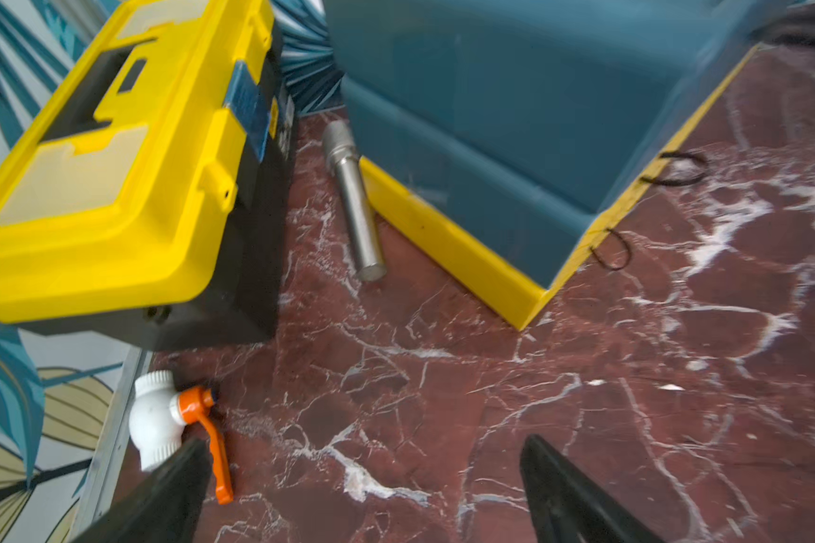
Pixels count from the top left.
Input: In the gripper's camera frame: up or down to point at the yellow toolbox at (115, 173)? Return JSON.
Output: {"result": "up"}
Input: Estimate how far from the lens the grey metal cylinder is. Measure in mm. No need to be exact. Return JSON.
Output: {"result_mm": 349}
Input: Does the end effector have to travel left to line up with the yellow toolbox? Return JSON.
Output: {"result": true}
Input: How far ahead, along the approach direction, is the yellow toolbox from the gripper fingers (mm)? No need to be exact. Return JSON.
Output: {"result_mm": 142}
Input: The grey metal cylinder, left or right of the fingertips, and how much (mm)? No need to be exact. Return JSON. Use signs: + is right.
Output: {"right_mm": -8}
